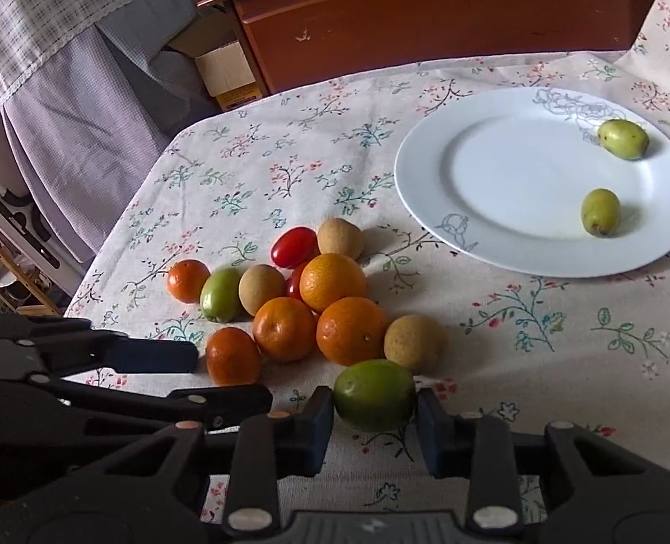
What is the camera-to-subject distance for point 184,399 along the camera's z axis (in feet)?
0.48

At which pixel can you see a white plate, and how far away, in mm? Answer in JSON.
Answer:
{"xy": [518, 191], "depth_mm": 240}

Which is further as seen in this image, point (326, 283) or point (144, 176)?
point (144, 176)

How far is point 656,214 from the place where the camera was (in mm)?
189

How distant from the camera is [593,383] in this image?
0.503ft

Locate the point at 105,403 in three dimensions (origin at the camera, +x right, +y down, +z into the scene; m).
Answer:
(-0.082, 0.044, 0.126)

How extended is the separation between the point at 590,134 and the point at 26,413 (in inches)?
14.20

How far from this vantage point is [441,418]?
0.10 meters

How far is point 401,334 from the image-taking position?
180 mm

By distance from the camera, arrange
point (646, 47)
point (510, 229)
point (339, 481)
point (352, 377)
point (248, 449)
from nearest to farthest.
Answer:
point (248, 449) < point (352, 377) < point (339, 481) < point (510, 229) < point (646, 47)

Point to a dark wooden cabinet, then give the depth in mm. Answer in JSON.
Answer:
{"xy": [433, 6], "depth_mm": 331}

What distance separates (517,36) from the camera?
1.094 feet

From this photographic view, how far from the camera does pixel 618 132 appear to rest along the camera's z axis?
0.719 ft

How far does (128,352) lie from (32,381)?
0.07 m

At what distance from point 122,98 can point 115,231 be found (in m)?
0.27

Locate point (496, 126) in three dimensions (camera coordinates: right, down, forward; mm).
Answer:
(120, -113, 289)

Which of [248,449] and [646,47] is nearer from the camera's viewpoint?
[248,449]

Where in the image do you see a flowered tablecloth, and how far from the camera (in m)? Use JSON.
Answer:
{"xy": [629, 347], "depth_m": 0.157}

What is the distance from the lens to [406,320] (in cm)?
18.2

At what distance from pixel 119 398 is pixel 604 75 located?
1.403 feet
